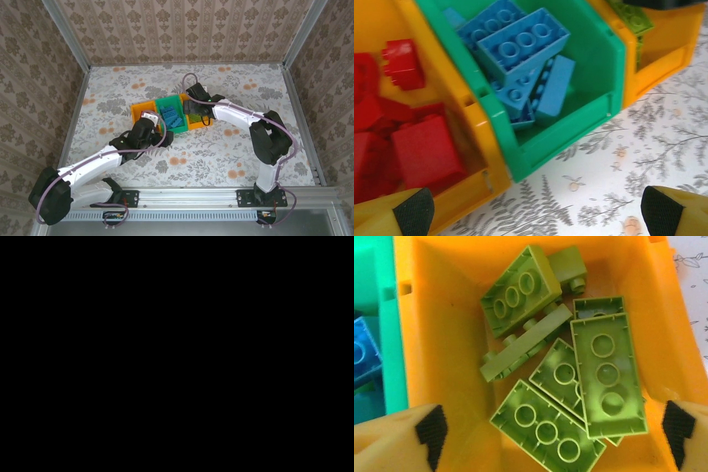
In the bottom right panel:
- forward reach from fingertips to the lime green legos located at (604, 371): 1.6 in
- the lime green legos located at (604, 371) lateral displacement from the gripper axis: right by 1.1 in
